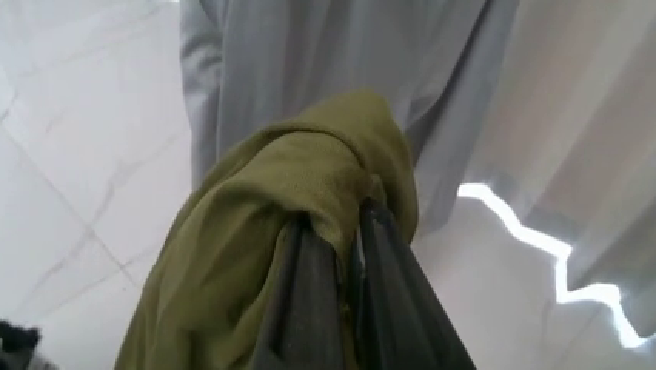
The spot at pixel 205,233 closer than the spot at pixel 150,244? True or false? True.
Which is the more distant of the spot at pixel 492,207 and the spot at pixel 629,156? The spot at pixel 492,207.
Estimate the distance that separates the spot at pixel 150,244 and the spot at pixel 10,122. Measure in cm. 57 cm.
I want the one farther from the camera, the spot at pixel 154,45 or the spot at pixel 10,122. The spot at pixel 154,45.
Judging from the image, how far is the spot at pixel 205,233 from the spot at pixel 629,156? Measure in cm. 111 cm.
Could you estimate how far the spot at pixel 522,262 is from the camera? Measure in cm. 124 cm.
